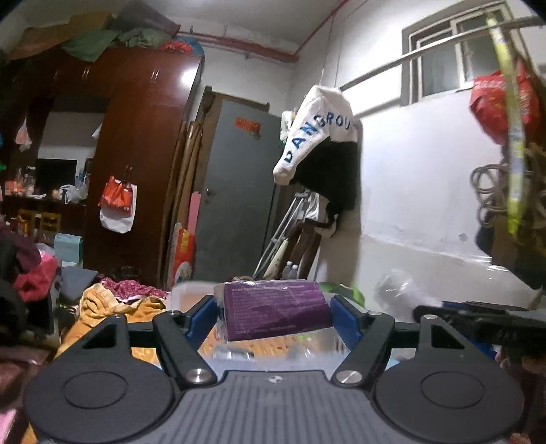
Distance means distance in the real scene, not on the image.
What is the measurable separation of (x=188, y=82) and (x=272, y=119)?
3.315 feet

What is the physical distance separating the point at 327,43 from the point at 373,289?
2.240 m

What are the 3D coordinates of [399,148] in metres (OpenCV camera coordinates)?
(0.600, -0.450, 1.043)

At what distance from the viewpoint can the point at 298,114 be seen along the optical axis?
117.2 centimetres

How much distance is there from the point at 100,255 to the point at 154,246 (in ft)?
1.805

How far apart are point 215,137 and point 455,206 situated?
7.488 feet

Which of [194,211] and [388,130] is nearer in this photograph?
[388,130]

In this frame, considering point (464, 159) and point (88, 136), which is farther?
point (88, 136)

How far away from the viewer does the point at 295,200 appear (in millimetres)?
1928

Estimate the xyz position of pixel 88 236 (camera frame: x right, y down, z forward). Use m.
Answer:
(-1.697, -0.061, 1.890)

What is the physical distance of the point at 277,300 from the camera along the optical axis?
0.471 ft

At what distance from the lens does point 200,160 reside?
2511 mm

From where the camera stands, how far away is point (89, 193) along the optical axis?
1.842 m

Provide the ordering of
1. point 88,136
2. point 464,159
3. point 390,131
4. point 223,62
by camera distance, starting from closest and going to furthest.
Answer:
point 464,159
point 390,131
point 88,136
point 223,62

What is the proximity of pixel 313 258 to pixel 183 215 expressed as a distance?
1.478 metres

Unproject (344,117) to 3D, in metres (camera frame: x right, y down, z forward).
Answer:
(0.417, -0.729, 1.312)

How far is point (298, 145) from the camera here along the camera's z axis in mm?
1122

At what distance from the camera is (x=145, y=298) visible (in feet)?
3.270

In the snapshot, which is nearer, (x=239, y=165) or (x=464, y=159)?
(x=464, y=159)

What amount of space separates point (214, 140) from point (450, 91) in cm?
217.5

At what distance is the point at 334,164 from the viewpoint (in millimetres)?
1265

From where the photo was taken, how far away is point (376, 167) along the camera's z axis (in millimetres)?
1202

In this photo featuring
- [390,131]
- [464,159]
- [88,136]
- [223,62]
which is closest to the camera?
[464,159]
